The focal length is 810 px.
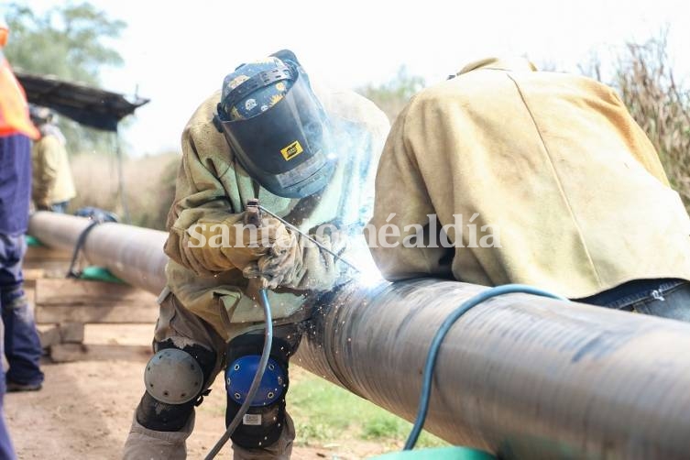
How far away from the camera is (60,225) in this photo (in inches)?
329

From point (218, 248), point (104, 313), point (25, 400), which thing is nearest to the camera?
point (218, 248)

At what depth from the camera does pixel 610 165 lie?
2322 mm

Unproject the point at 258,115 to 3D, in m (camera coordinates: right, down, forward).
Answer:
(-0.30, -0.39, 2.79)

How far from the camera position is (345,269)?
308 cm

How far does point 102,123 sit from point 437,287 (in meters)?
8.21

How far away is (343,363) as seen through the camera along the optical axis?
2.69m

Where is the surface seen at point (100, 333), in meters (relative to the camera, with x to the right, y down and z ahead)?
(-2.41, 1.02, 8.02)

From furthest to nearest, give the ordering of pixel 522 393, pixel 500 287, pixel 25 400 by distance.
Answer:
pixel 25 400 → pixel 500 287 → pixel 522 393

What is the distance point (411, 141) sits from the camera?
2488mm

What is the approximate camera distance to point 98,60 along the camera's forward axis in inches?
1486

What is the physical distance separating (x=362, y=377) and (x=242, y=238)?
0.63 meters

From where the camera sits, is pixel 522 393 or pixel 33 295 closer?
pixel 522 393

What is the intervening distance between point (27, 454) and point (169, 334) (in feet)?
5.72

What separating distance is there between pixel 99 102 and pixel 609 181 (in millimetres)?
8189

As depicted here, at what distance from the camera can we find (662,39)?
16.8ft

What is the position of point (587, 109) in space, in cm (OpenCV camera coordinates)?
(73, -36, 246)

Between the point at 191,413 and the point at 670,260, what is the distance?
6.44 feet

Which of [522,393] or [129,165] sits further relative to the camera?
[129,165]

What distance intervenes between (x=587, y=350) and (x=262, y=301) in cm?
158

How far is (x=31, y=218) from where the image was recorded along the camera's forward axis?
9.80m

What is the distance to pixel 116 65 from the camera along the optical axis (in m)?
38.2
